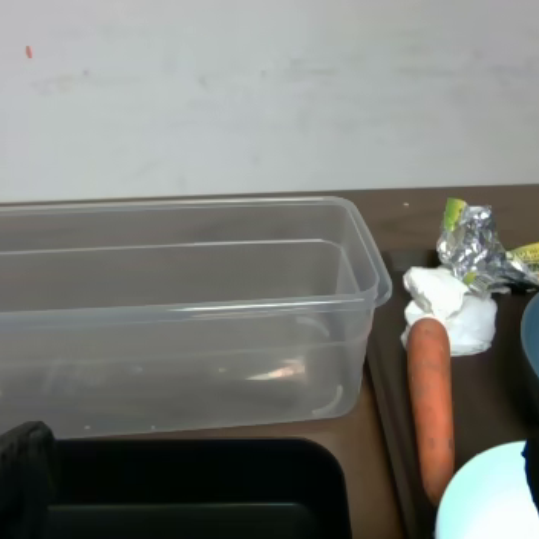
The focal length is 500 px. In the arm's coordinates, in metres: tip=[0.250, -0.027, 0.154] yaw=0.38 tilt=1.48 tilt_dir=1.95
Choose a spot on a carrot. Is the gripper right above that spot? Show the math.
Carrot: at (431, 374)
Spot straight below the gripper: below the picture
Offset right in the picture ≈ 0.086 m
Offset up in the picture ≈ 0.168 m
Picture right, in the arm's axes = (cos(yaw), sin(yaw)) = (cos(0.38), sin(0.38)) = (0.929, 0.371)
Picture up, in the arm's axes = (-sin(yaw), cos(yaw)) = (-0.371, 0.929)
Move = offset right × picture right + offset up × picture up = 0.086 × (0.929, 0.371) + 0.168 × (-0.371, 0.929) = (0.018, 0.188) m
Goal = tip + move = (0.250, -0.027) + (0.018, 0.188) = (0.268, 0.161) m
Length of the move = √(0.018² + 0.188²) = 0.189 m
Lined up (within 0.02 m)? 0.189 ≥ 0.02, so no
